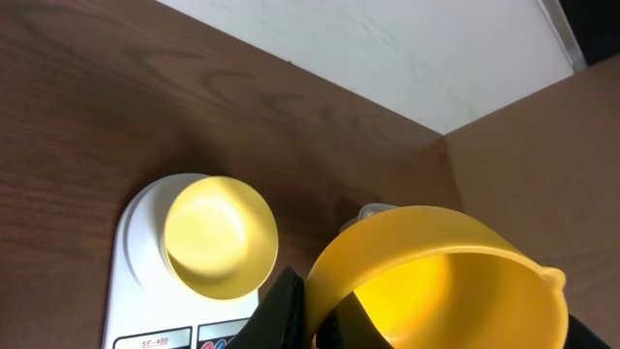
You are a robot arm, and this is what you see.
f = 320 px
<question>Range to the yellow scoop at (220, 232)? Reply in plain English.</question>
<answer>Estimated at 34.6 cm.</answer>
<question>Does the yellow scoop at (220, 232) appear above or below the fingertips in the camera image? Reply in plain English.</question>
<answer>In the camera image, the yellow scoop at (220, 232) is above the fingertips.</answer>
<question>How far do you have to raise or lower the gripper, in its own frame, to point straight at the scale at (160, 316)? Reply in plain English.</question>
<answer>Approximately 17.6 cm down.</answer>
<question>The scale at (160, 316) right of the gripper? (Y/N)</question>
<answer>N</answer>
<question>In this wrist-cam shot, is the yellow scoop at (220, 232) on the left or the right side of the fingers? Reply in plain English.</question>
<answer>Left for the yellow scoop at (220, 232).</answer>
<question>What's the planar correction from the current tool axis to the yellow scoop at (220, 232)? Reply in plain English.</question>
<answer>Move the gripper 10.1 cm left and 13.7 cm down.</answer>
